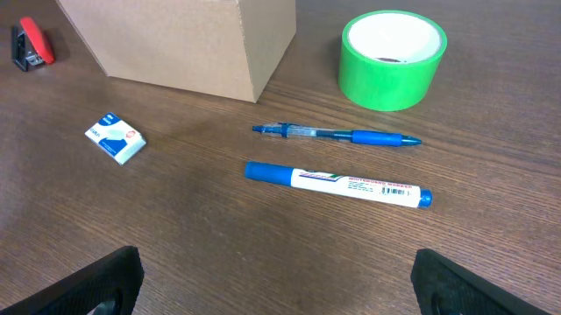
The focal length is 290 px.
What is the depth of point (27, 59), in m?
0.352
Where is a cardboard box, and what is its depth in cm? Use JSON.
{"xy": [203, 46], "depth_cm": 24.6}
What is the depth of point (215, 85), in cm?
28.3
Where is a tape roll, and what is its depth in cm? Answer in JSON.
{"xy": [394, 40], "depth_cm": 29.2}
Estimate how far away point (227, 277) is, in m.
0.193
